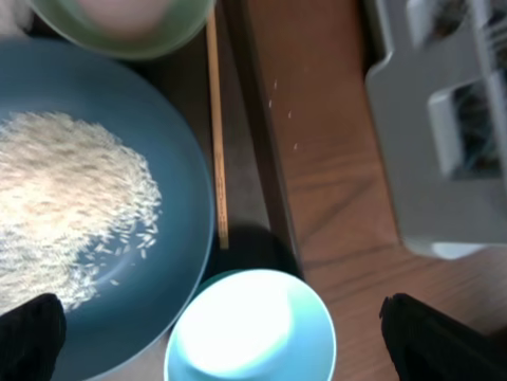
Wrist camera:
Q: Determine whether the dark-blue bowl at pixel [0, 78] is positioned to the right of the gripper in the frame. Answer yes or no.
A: No.
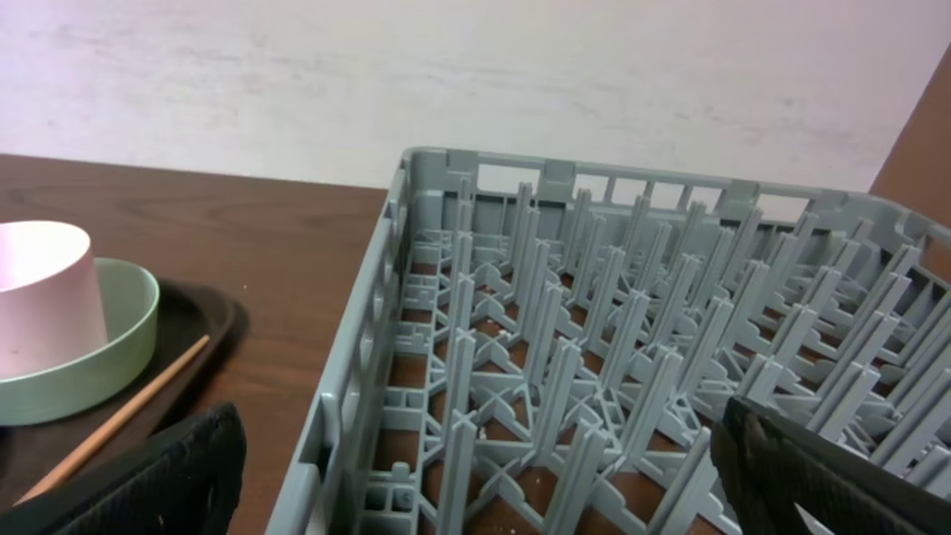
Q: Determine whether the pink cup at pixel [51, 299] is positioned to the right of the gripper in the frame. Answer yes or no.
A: No.
